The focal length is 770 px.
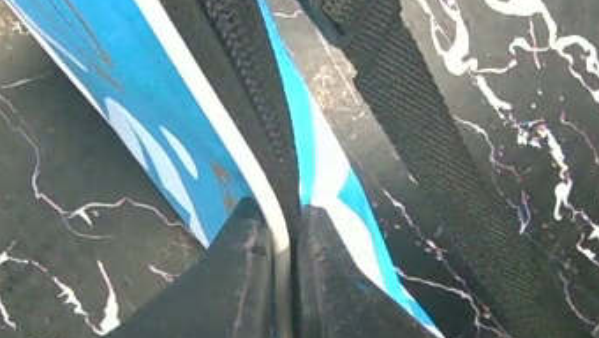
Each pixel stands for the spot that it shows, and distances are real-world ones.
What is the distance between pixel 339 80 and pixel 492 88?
8.7cm

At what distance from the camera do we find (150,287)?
0.35 m

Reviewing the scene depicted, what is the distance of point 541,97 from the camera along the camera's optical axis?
40.8 cm

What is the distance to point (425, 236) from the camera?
396mm

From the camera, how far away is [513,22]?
1.299ft

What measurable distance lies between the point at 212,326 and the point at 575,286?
0.39 m

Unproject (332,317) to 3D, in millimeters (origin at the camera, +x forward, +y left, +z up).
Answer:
(89, -4, -17)

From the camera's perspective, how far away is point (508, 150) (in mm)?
406

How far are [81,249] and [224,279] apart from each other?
0.25 metres

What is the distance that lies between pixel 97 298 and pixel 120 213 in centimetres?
3.9

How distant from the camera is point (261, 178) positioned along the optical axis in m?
0.12

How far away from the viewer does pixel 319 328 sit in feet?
0.29

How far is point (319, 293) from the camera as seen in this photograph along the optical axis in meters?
0.10

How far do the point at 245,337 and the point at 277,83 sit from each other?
46 millimetres

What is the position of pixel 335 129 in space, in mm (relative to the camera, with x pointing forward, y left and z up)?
(370, -17, 19)

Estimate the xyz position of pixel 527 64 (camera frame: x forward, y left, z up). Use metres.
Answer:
(0.402, -0.120, 0.056)

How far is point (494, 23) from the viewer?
0.39 metres
